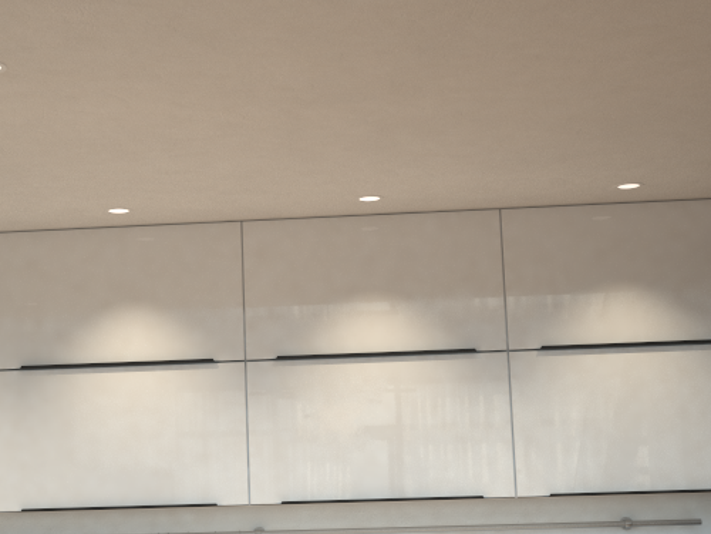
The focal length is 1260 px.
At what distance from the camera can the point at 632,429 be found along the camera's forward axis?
4101mm

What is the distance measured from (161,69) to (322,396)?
1698 mm

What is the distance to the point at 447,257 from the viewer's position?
4204 mm

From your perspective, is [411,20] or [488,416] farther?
[488,416]

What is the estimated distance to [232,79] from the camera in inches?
109

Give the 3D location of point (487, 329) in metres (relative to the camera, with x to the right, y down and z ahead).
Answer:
(0.43, 0.21, 4.16)

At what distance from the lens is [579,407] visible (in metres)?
4.12

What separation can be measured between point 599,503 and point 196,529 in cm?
139

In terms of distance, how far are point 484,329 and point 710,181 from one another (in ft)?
2.74

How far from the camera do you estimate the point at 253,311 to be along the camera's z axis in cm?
418

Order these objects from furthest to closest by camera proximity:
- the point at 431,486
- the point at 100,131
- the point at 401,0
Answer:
1. the point at 431,486
2. the point at 100,131
3. the point at 401,0

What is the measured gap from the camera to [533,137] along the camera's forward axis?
133 inches

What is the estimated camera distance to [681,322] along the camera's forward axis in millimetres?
4159

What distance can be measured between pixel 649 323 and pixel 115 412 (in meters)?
1.77

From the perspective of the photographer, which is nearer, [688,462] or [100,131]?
[100,131]

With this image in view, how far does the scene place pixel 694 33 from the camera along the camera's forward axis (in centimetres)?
265

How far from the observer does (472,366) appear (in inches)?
163

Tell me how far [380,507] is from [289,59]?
214 centimetres

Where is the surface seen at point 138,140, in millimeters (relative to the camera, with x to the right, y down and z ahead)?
(-557, -325, 3219)

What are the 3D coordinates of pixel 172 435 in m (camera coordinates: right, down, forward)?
(-0.60, 0.55, 4.11)

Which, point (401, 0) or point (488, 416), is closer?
point (401, 0)

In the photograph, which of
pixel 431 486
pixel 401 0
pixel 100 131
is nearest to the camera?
pixel 401 0

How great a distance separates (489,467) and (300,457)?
2.00 feet
